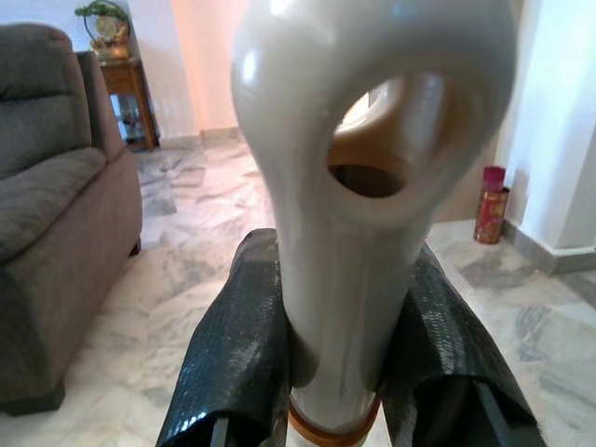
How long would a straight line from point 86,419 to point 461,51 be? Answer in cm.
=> 119.0 centimetres
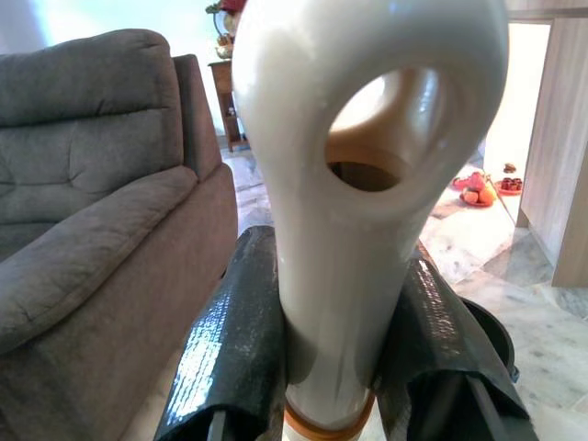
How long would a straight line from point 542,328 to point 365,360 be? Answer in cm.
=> 119.8 centimetres
